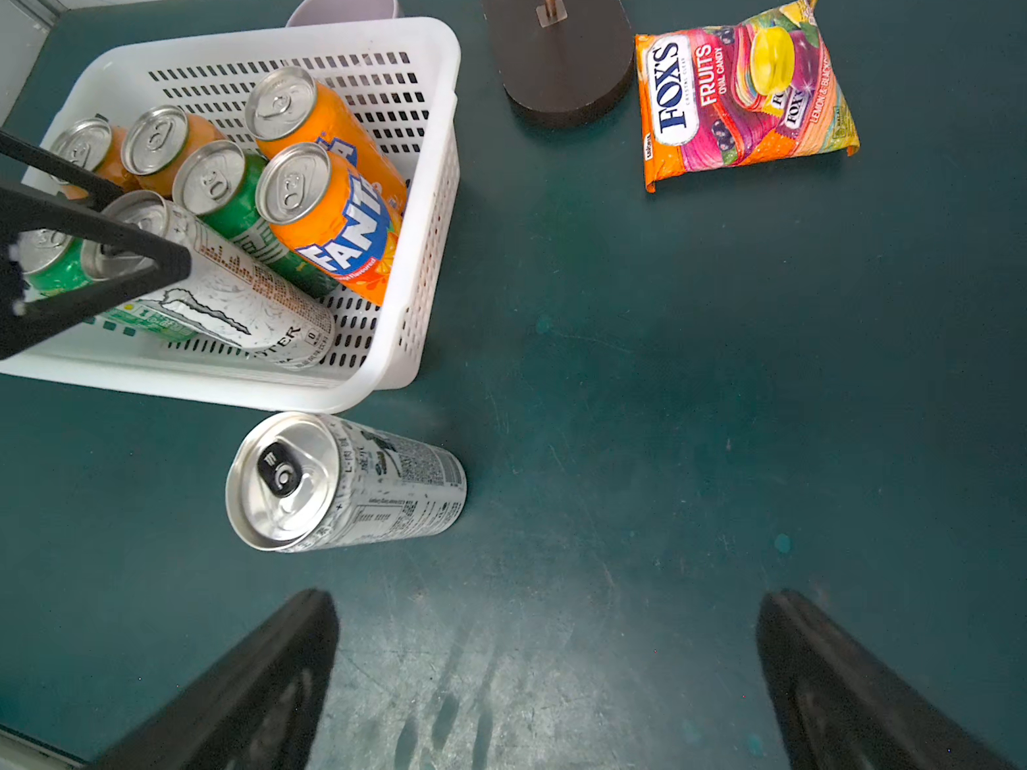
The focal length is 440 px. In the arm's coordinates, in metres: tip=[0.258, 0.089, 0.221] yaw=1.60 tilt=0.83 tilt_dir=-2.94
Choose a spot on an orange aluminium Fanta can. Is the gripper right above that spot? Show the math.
Orange aluminium Fanta can: pixel (329, 214)
Going straight down, the gripper lands at: (600, 567)
Offset right in the image ≈ -0.150 m
Offset up in the image ≈ 0.191 m
Image right, in the arm's axes = (cos(yaw), sin(yaw)) = (cos(1.60), sin(1.60)) = (-0.029, 1.000)
Image up, in the arm's axes = (-sin(yaw), cos(yaw)) = (-1.000, -0.029)
Move = offset right × image right + offset up × image up = -0.150 × (-0.029, 1.000) + 0.191 × (-1.000, -0.029) = (-0.187, -0.156) m
New position = tip + move = (0.258, 0.089) + (-0.187, -0.156) = (0.071, -0.067) m
Distance to move = √((-0.187)² + (-0.156)²) = 0.244 m
Lined up (within 0.02 m)? 0.244 ≥ 0.02, so no
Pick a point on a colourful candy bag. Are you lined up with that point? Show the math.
Colourful candy bag: pixel (742, 99)
Going straight down, the gripper lands at: (600, 567)
Offset right in the image ≈ 0.123 m
Offset up in the image ≈ 0.311 m
Image right, in the arm's axes = (cos(yaw), sin(yaw)) = (cos(1.60), sin(1.60)) = (-0.029, 1.000)
Image up, in the arm's axes = (-sin(yaw), cos(yaw)) = (-1.000, -0.029)
Move = offset right × image right + offset up × image up = 0.123 × (-0.029, 1.000) + 0.311 × (-1.000, -0.029) = (-0.315, 0.114) m
New position = tip + move = (0.258, 0.089) + (-0.315, 0.114) = (-0.057, 0.203) m
Distance to move = √((-0.315)² + 0.114²) = 0.335 m
Lined up (within 0.02 m)? 0.335 ≥ 0.02, so no
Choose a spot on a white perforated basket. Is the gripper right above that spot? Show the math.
White perforated basket: pixel (390, 64)
Going straight down, the gripper lands at: (600, 567)
Offset right in the image ≈ -0.138 m
Offset up in the image ≈ 0.333 m
Image right, in the arm's axes = (cos(yaw), sin(yaw)) = (cos(1.60), sin(1.60)) = (-0.029, 1.000)
Image up, in the arm's axes = (-sin(yaw), cos(yaw)) = (-1.000, -0.029)
Move = offset right × image right + offset up × image up = -0.138 × (-0.029, 1.000) + 0.333 × (-1.000, -0.029) = (-0.329, -0.148) m
New position = tip + move = (0.258, 0.089) + (-0.329, -0.148) = (-0.071, -0.059) m
Distance to move = √((-0.329)² + (-0.148)²) = 0.361 m
Lined up (within 0.02 m)? 0.361 ≥ 0.02, so no
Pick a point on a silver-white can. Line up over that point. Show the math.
Silver-white can: pixel (329, 483)
Going straight down, the gripper lands at: (600, 567)
Offset right in the image ≈ -0.104 m
Offset up in the image ≈ 0.036 m
Image right, in the arm's axes = (cos(yaw), sin(yaw)) = (cos(1.60), sin(1.60)) = (-0.029, 1.000)
Image up, in the arm's axes = (-sin(yaw), cos(yaw)) = (-1.000, -0.029)
Move = offset right × image right + offset up × image up = -0.104 × (-0.029, 1.000) + 0.036 × (-1.000, -0.029) = (-0.033, -0.105) m
New position = tip + move = (0.258, 0.089) + (-0.033, -0.105) = (0.225, -0.016) m
Distance to move = √((-0.033)² + (-0.105)²) = 0.110 m
Already lined up (within 0.02 m)? 0.110 ≥ 0.02, so no
